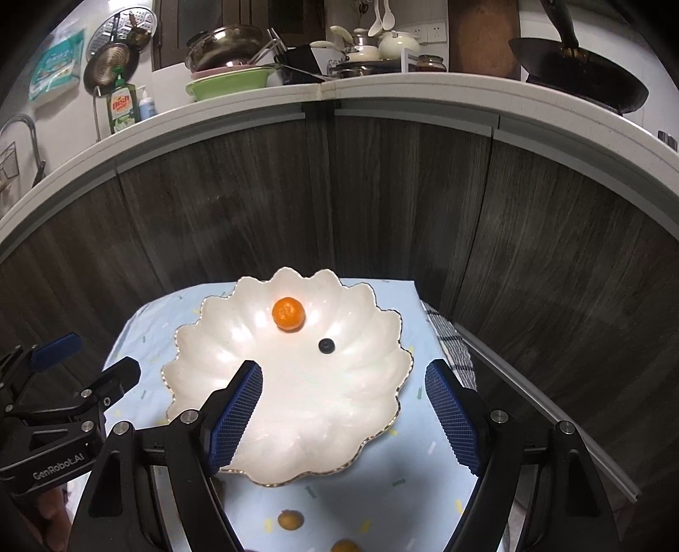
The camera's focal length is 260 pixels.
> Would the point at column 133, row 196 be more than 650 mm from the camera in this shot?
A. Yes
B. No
B
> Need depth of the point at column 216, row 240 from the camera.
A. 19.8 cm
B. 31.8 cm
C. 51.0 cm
C
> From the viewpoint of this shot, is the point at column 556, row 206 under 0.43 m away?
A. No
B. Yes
B
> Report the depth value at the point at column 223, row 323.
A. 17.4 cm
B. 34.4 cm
B
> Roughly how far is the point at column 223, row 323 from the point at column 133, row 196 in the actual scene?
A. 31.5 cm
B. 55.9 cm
A
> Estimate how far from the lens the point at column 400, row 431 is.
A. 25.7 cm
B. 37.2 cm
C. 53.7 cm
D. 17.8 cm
A
